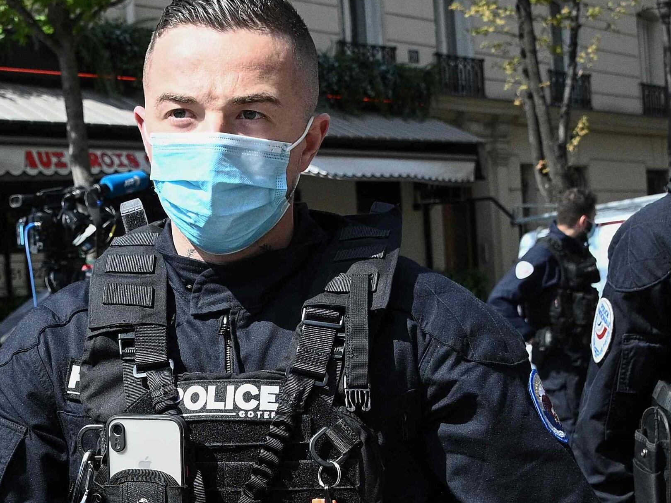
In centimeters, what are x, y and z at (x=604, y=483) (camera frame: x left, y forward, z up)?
(-58, 310, -50)

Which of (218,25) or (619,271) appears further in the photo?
(619,271)

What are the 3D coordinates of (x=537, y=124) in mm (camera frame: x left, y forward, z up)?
(-2731, 20099, 1700)

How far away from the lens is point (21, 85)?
18176mm

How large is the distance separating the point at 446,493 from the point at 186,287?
50 centimetres

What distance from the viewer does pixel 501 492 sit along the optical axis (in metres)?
1.99

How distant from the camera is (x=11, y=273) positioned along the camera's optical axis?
60.9 feet

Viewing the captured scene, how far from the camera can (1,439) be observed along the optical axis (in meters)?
2.10

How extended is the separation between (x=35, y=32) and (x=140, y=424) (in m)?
13.7

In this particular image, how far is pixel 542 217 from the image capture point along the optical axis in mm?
18459

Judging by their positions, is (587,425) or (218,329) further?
(587,425)

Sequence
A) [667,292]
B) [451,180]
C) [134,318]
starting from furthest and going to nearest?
[451,180]
[667,292]
[134,318]

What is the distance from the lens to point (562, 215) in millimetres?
9499

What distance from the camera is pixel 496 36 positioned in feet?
90.1

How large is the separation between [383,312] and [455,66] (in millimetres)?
25367

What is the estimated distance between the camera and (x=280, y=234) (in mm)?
2204

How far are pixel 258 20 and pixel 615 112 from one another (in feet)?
97.9

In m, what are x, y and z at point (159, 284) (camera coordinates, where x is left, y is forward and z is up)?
(0.26, 2.08, -0.05)

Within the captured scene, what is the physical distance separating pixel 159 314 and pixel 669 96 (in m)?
25.1

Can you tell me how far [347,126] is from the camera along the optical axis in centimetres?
2299

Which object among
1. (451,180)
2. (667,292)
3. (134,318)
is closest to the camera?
(134,318)

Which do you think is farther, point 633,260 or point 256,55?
point 633,260

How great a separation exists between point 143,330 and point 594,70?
29518mm
